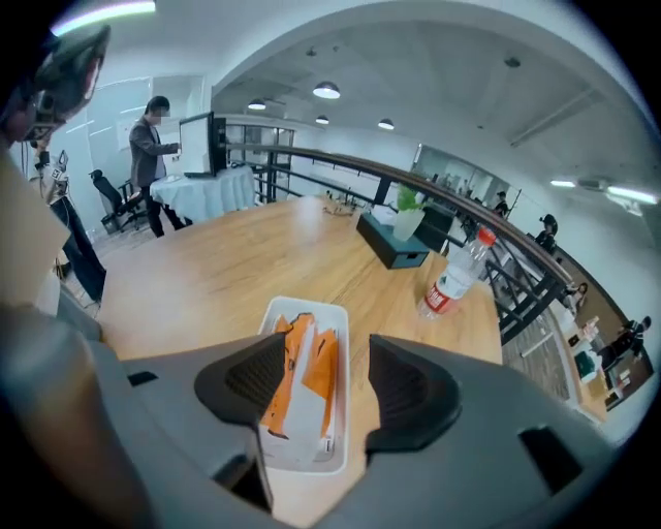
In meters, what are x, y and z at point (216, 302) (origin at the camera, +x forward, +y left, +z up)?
(0.273, 0.231, -0.086)

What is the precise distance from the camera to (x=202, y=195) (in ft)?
3.075

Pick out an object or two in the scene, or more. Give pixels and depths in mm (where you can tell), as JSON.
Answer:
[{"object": "packets", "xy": [305, 377]}, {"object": "container", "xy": [303, 305], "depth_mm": 251}]

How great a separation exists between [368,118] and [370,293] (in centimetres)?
740.8

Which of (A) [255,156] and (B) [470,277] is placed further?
(A) [255,156]

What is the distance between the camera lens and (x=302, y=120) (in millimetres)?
4585

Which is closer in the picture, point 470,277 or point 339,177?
point 470,277

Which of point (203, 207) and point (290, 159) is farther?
point (290, 159)

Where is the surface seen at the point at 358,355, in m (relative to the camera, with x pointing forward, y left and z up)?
(0.248, -0.053, -0.170)

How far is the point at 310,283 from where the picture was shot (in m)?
0.363

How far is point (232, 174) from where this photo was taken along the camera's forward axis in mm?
1109

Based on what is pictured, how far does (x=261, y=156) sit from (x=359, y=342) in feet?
27.628

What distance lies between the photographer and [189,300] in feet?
0.842

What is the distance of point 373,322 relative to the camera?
12.09 inches

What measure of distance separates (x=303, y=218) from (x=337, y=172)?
7.811 m

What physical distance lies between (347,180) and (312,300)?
7.914m

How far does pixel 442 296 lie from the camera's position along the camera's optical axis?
280 mm

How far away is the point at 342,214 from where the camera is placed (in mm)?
720
